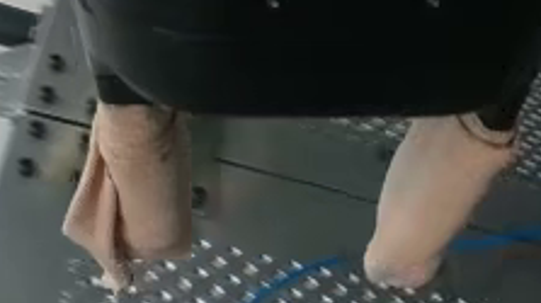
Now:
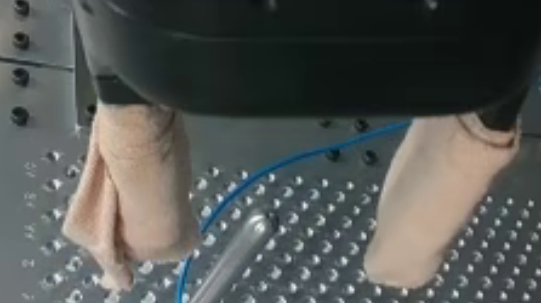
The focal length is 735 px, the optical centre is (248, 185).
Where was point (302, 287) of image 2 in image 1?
out of view
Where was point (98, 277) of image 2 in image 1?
out of view
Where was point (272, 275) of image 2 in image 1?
out of view
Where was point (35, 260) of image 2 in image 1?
out of view
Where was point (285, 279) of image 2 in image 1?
out of view
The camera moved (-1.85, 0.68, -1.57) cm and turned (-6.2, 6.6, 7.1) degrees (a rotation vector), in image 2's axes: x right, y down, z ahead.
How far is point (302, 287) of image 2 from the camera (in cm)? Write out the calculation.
Match in image 1: out of view, so can't triangulate
Depth ≈ 44.7 cm
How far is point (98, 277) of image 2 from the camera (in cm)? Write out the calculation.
Match in image 1: out of view, so can't triangulate
Depth ≈ 40.1 cm
